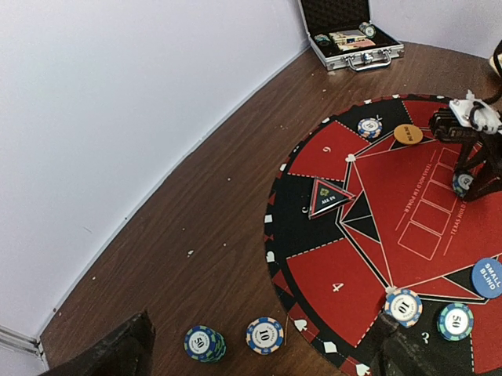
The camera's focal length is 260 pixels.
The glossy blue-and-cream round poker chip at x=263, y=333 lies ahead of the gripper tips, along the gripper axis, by 4 inches.
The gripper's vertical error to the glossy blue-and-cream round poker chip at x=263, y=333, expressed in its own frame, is 6 inches down.
